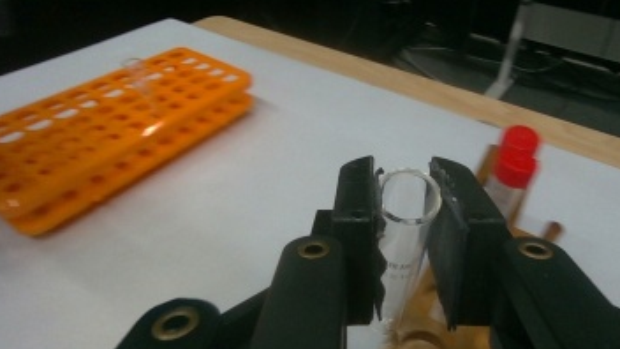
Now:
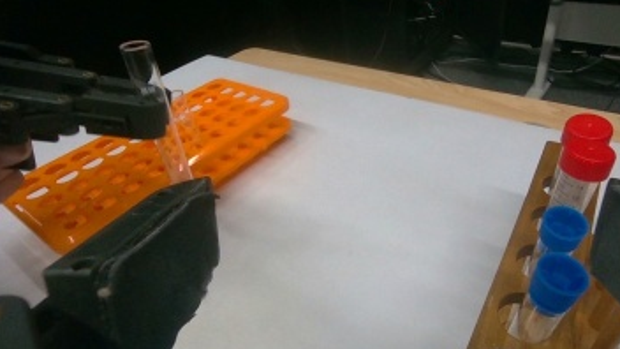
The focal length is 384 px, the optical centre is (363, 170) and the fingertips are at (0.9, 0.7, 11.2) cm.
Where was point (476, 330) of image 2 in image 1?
[404, 311]
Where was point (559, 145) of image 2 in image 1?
[497, 149]
